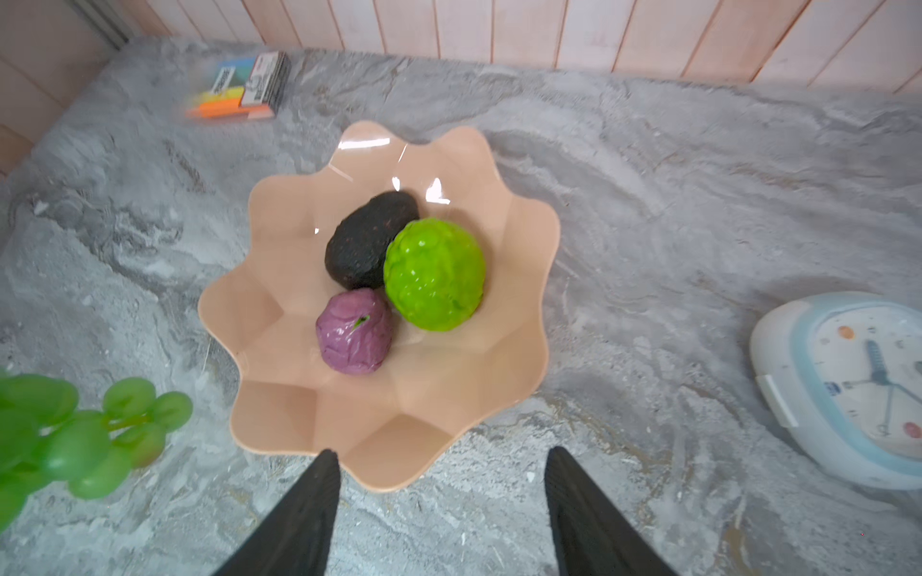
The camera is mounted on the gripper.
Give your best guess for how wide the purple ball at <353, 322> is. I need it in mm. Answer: roughly 50 millimeters
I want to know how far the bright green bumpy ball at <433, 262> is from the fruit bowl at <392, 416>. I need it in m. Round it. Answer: roughly 0.10 meters
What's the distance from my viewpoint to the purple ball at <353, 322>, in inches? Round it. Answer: roughly 8 inches
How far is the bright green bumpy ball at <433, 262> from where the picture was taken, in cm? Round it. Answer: roughly 20 centimeters
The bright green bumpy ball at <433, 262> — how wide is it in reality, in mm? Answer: roughly 69 millimeters
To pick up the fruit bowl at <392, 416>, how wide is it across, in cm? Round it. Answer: roughly 23 centimeters
